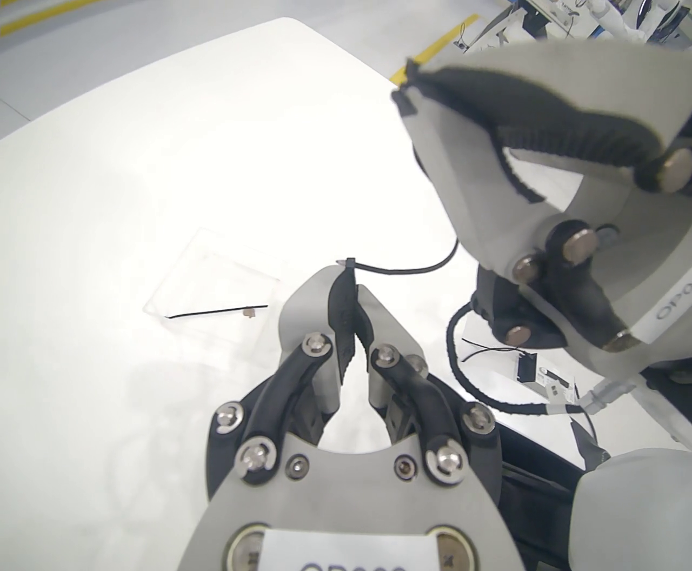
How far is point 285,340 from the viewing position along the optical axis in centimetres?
9.0

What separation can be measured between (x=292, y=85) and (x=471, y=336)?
3.279ft

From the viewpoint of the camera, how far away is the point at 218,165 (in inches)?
12.77

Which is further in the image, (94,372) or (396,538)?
(94,372)

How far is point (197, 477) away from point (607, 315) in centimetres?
28.5

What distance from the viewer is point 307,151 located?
38.5 centimetres

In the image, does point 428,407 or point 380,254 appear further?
point 380,254

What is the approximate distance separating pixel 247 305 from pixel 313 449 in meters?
0.233

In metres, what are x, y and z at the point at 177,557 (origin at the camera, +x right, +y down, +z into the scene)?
(-0.136, 0.210, 0.179)

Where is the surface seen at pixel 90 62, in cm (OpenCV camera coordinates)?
(-123.3, -104.1, 106.7)

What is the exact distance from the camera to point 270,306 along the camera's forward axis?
11.03 inches

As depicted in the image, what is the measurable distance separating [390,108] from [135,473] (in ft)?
2.094

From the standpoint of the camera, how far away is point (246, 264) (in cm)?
28.9

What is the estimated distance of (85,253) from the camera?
0.237 metres

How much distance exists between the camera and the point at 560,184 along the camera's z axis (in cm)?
208.7

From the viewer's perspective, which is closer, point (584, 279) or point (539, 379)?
point (584, 279)

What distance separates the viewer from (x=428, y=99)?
0.044 meters
